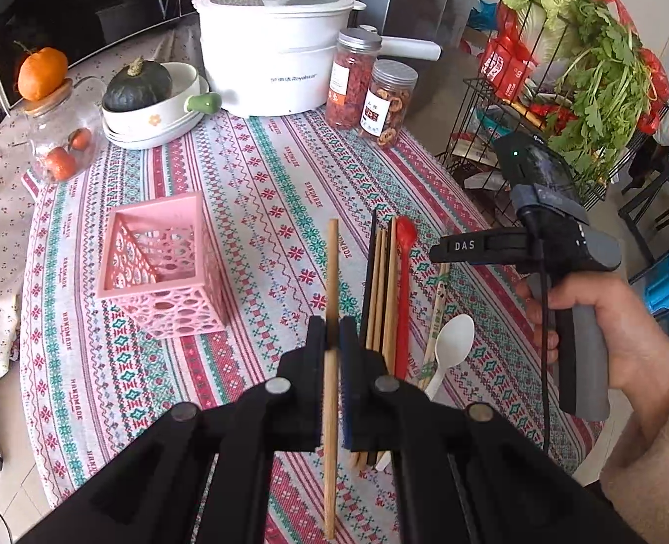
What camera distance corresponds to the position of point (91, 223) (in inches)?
10.88

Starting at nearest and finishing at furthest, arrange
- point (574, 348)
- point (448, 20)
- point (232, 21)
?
point (574, 348)
point (232, 21)
point (448, 20)

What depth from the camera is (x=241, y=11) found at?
244mm

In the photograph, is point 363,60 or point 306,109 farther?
point 306,109

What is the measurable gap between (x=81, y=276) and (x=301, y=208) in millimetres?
265

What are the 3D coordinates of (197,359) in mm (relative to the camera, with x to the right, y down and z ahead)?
(-117, 77, 236)

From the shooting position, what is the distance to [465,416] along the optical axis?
6.4cm

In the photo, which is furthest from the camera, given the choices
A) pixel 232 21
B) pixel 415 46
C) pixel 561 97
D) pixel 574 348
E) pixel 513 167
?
pixel 415 46

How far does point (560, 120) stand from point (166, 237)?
479 millimetres

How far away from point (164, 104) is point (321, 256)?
10.87 inches

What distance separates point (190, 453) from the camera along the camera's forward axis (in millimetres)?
56

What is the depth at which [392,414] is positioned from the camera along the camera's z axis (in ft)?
0.233

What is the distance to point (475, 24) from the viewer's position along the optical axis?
1.632 m

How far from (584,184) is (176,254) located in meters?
0.477

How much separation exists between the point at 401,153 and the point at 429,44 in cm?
26.8

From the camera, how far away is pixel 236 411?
6.9 centimetres

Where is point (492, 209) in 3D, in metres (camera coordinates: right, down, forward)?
(0.305, -0.115, 0.520)

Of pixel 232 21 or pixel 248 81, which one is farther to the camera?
pixel 248 81

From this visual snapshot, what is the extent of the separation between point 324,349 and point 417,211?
0.955 ft

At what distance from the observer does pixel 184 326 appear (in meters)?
0.226

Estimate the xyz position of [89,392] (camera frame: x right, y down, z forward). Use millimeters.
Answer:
(-224, 117, 195)

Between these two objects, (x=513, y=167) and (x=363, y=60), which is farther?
(x=363, y=60)

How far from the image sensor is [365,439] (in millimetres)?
67
